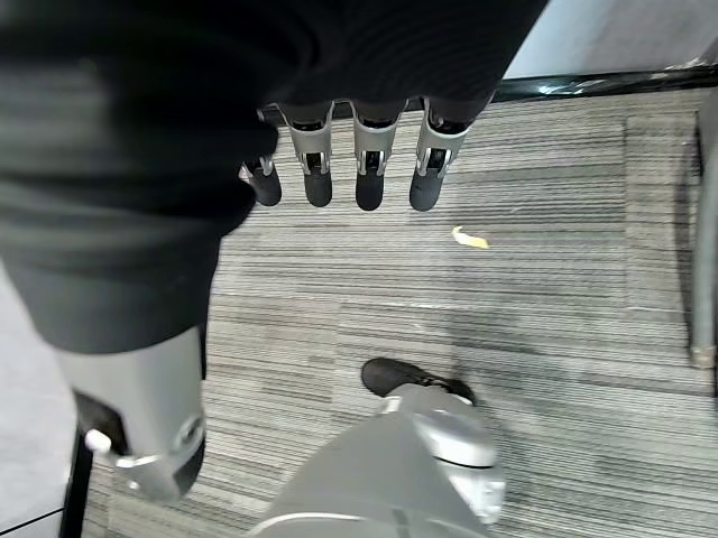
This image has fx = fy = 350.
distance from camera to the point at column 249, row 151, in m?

Looks like 0.068 m.

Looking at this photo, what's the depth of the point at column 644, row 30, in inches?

Roughly 18.8 in.

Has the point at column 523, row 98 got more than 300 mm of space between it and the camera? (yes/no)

yes

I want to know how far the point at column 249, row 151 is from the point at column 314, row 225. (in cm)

About 64.0 cm apart.

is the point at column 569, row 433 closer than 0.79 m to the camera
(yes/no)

yes

